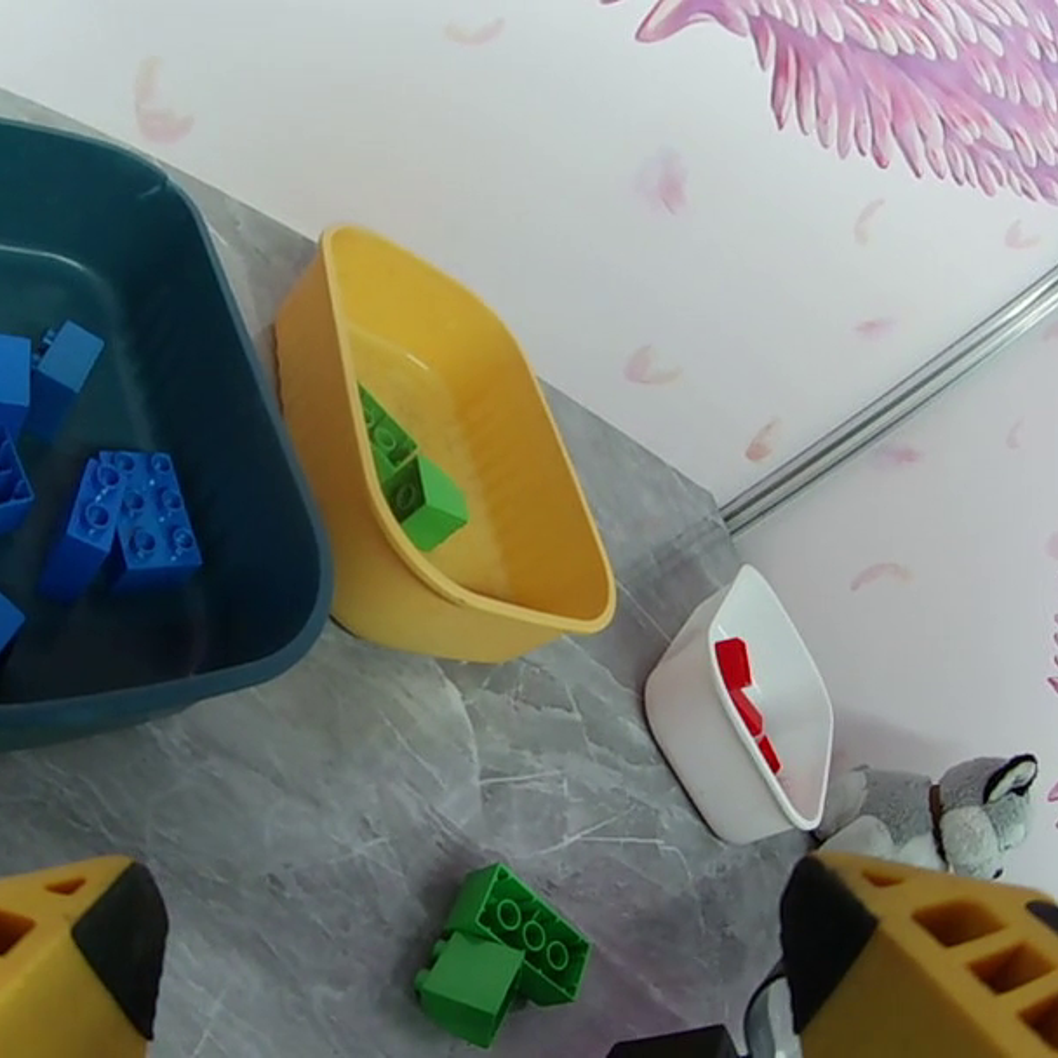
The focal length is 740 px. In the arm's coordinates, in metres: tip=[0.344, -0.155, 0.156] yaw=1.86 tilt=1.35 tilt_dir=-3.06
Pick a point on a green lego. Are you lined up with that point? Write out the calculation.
Green lego: at (465, 989)
Where the gripper would land, going straight down: (126, 974)
Offset right in the picture ≈ 0.116 m
Offset up in the picture ≈ 0.019 m (as if seen from straight overhead; perspective puts the point's pixel below the landing spot)
Picture right, in the arm's axes = (cos(yaw), sin(yaw)) = (cos(1.86), sin(1.86)) = (-0.285, 0.958)
Picture up, in the arm's axes = (-sin(yaw), cos(yaw)) = (-0.958, -0.285)
Move = offset right * picture right + offset up * picture up = 0.116 * (-0.285, 0.958) + 0.019 * (-0.958, -0.285) = (-0.051, 0.106) m
Goal = tip + move = (0.344, -0.155) + (-0.051, 0.106) = (0.293, -0.049) m
Distance to move = sqrt((-0.051)^2 + 0.106^2) = 0.118 m
Lined up (within 0.02 m)? 0.118 >= 0.02, so no
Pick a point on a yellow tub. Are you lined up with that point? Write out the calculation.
Yellow tub: at (378, 321)
Where the gripper would land, going straight down: (126, 974)
Offset right in the picture ≈ 0.033 m
Offset up in the picture ≈ 0.384 m
Picture right, in the arm's axes = (cos(yaw), sin(yaw)) = (cos(1.86), sin(1.86)) = (-0.285, 0.958)
Picture up, in the arm's axes = (-sin(yaw), cos(yaw)) = (-0.958, -0.285)
Move = offset right * picture right + offset up * picture up = 0.033 * (-0.285, 0.958) + 0.384 * (-0.958, -0.285) = (-0.377, -0.078) m
Goal = tip + move = (0.344, -0.155) + (-0.377, -0.078) = (-0.033, -0.233) m
Distance to move = sqrt((-0.377)^2 + (-0.078)^2) = 0.385 m
Lined up (within 0.02 m)? 0.385 >= 0.02, so no
